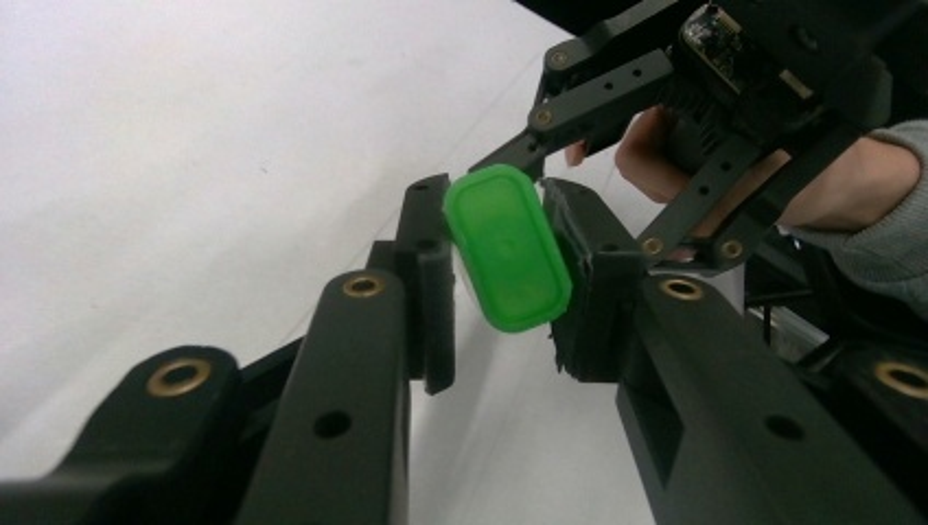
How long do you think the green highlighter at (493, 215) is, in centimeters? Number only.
3.1
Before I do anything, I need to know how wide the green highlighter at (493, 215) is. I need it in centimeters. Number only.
1.8
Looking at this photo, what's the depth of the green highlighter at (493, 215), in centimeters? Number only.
8.9
